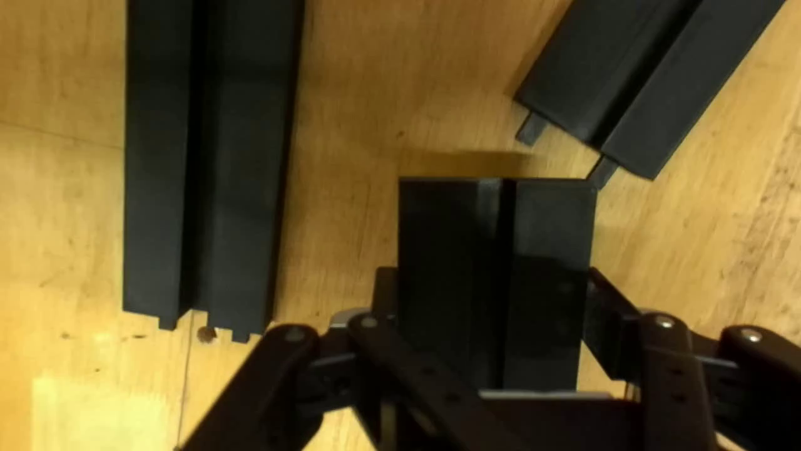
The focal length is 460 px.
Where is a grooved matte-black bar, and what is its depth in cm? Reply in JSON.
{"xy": [159, 19], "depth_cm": 17.2}
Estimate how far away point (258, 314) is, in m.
0.21
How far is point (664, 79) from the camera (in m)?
0.17
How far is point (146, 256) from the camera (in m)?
0.20
